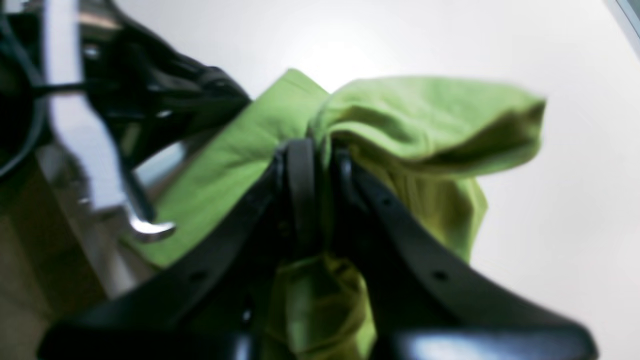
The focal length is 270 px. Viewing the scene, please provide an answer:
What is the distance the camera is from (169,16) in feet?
0.675

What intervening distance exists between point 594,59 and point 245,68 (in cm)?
38.5

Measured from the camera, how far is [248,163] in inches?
7.39

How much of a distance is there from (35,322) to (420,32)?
113.3 cm

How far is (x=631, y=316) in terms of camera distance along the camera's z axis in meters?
0.245

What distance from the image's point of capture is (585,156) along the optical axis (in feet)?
0.893

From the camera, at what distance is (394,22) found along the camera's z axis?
9.95 inches

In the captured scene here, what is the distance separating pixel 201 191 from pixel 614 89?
442 millimetres

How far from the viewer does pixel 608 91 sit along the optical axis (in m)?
0.300

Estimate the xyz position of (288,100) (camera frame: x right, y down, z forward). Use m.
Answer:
(-0.023, -0.059, 0.200)

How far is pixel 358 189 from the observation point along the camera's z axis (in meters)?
0.092

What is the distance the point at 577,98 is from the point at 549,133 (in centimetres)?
6.5

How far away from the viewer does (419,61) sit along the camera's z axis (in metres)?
0.250

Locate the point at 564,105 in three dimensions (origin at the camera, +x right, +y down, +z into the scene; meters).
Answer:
(0.253, -0.078, 0.281)

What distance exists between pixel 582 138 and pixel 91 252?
43.4 centimetres

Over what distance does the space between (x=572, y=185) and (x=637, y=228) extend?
0.088 metres

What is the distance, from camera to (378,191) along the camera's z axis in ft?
0.288

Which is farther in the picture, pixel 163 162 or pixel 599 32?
pixel 599 32

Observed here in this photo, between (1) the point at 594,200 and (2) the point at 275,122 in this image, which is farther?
(1) the point at 594,200

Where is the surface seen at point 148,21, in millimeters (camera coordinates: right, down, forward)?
(-128, -118, 202)
